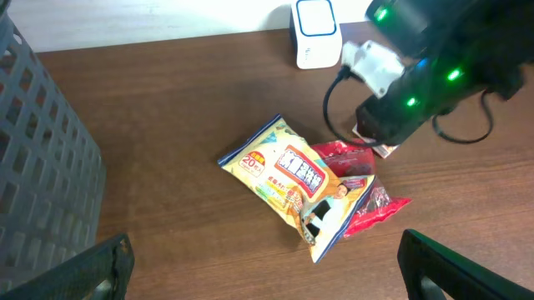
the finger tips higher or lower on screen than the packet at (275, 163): Lower.
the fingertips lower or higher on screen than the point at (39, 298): Higher.
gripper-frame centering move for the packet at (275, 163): Right by 0.01 m and down by 0.12 m.
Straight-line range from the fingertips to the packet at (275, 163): 0.31 m.
